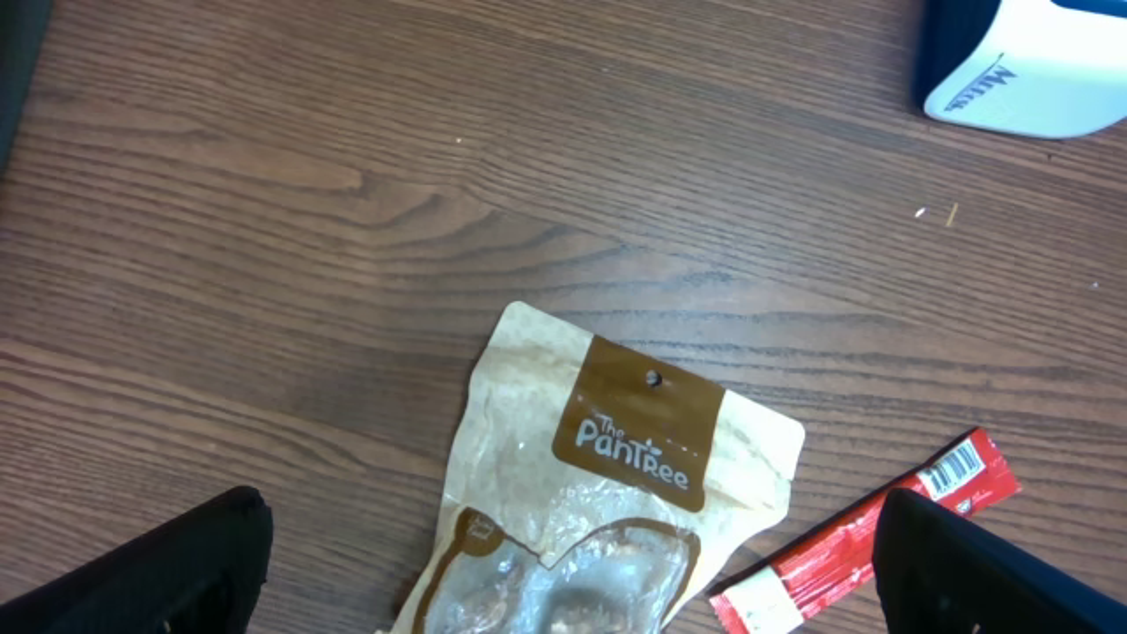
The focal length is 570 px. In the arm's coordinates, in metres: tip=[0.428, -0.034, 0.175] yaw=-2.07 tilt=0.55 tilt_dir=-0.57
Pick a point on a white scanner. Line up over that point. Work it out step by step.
White scanner: at (1023, 58)
Where the gripper would land: (547, 427)
Error right in the picture ~ 0.202 m
Error up in the picture ~ 0.160 m
Picture right, in the arm's axes = (cos(yaw), sin(yaw)) = (cos(-2.07), sin(-2.07)) = (-0.479, -0.878)
Picture up, in the arm's axes = (-sin(yaw), cos(yaw)) = (0.878, -0.479)
Move = error right * picture right + error up * picture up = 0.202 * (-0.479, -0.878) + 0.160 * (0.878, -0.479) = (0.044, -0.254) m
Target = tip + move = (0.428, -0.034) + (0.044, -0.254) = (0.472, -0.288) m
Length of the move = sqrt(0.044**2 + (-0.254)**2) = 0.258 m
Already lined up (within 0.02 m)? 0.258 >= 0.02, so no
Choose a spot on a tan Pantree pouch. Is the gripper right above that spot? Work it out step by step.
Tan Pantree pouch: at (620, 472)
Where the gripper would land: (547, 427)
Error right in the picture ~ 0.032 m
Error up in the picture ~ -0.018 m
Picture right, in the arm's axes = (cos(yaw), sin(yaw)) = (cos(-2.07), sin(-2.07)) = (-0.479, -0.878)
Picture up, in the arm's axes = (-sin(yaw), cos(yaw)) = (0.878, -0.479)
Move = error right * picture right + error up * picture up = 0.032 * (-0.479, -0.878) + (-0.018) * (0.878, -0.479) = (-0.031, -0.019) m
Target = tip + move = (0.428, -0.034) + (-0.031, -0.019) = (0.397, -0.053) m
Length of the move = sqrt((-0.031)**2 + (-0.019)**2) = 0.036 m
Lined up (within 0.02 m)? 0.036 >= 0.02, so no
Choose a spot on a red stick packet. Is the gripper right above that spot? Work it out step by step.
Red stick packet: at (812, 573)
Where the gripper would land: (547, 427)
Error right in the picture ~ 0.125 m
Error up in the picture ~ -0.068 m
Picture right, in the arm's axes = (cos(yaw), sin(yaw)) = (cos(-2.07), sin(-2.07)) = (-0.479, -0.878)
Picture up, in the arm's axes = (-sin(yaw), cos(yaw)) = (0.878, -0.479)
Move = error right * picture right + error up * picture up = 0.125 * (-0.479, -0.878) + (-0.068) * (0.878, -0.479) = (-0.120, -0.077) m
Target = tip + move = (0.428, -0.034) + (-0.120, -0.077) = (0.308, -0.111) m
Length of the move = sqrt((-0.120)**2 + (-0.077)**2) = 0.143 m
Lined up (within 0.02 m)? 0.143 >= 0.02, so no
